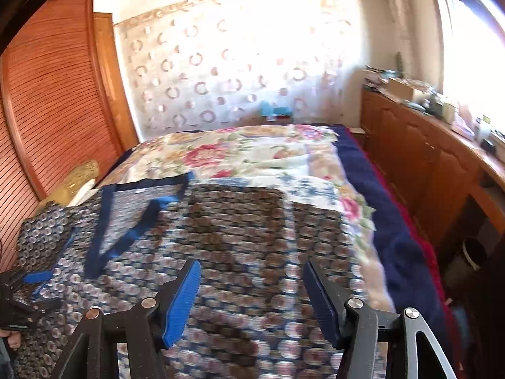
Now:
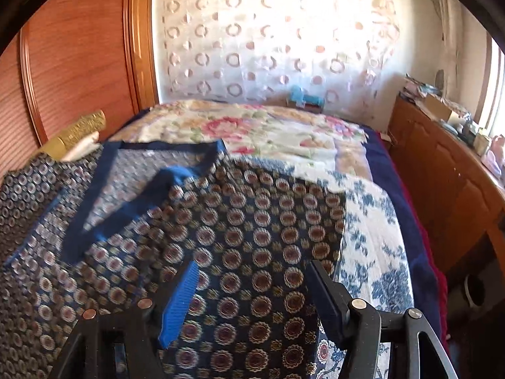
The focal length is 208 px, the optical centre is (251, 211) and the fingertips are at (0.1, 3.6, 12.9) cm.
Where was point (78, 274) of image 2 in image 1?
[101, 284]
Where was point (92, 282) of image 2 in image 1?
[112, 285]
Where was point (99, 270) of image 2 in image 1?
[116, 276]
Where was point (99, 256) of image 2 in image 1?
[115, 267]
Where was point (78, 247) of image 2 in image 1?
[98, 266]
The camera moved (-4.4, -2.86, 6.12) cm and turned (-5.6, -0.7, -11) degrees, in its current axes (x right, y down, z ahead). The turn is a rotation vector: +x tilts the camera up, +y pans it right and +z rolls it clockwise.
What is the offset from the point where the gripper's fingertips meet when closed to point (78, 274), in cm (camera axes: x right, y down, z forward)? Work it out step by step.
Match in image 1: (101, 284)
Lens distortion: too large to triangulate
Estimated depth: about 14.2 cm
Right of the camera: about -16.8 cm
Down from the camera: about 6.1 cm
From the fingertips = (right, down, depth) - fingertips = (-16.8, 6.1, 14.2) - (0.1, 3.6, 12.9) = (-16.9, 2.5, 1.3) cm
If I closed now, would that point be between the fingertips? no
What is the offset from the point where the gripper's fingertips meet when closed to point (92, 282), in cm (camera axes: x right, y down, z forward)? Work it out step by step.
Match in image 1: (112, 285)
Lens distortion: too large to triangulate
Estimated depth: about 14.0 cm
Right of the camera: about -14.5 cm
Down from the camera: about 6.4 cm
From the fingertips = (right, down, depth) - fingertips = (-14.5, 6.4, 14.0) - (0.1, 3.6, 12.9) = (-14.6, 2.8, 1.1) cm
If I closed now, would that point be between the fingertips? no
